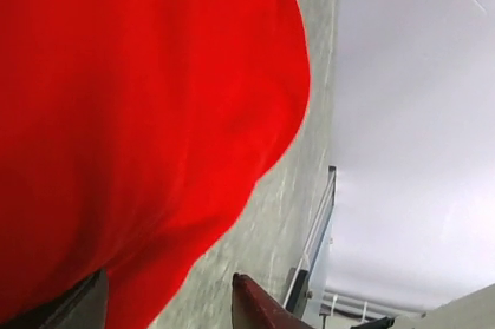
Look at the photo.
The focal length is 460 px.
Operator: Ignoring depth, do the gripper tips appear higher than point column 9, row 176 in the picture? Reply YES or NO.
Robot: NO.
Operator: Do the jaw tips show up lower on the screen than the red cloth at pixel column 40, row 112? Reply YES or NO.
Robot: YES.
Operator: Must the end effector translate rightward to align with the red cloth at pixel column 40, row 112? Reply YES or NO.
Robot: NO.
